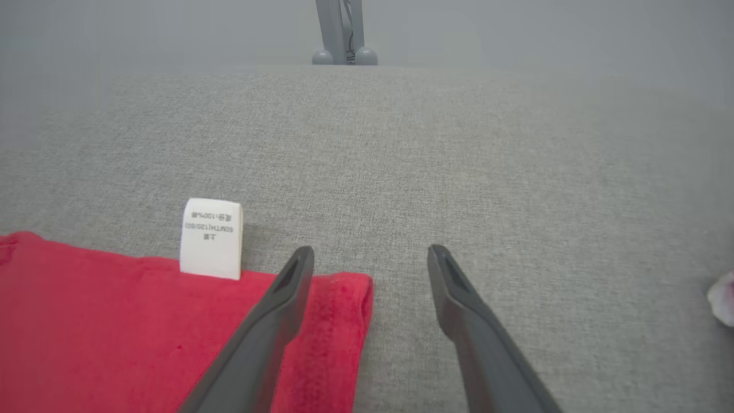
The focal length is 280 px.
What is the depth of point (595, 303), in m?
0.110
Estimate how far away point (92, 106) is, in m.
0.224
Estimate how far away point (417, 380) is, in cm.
9.8
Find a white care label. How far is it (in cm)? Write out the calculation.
Position in the image: (210, 257)
Edge pixels: (209, 275), (215, 199)
Size in the image = sqrt((215 - 209)^2 + (275 - 199)^2) = 76 px
True size: about 3.2 cm
Depth = focal length * true size / size in the image = 280 * 3.2 / 76 = 11.8 cm
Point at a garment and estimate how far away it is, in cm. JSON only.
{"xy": [118, 324], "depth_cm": 11.0}
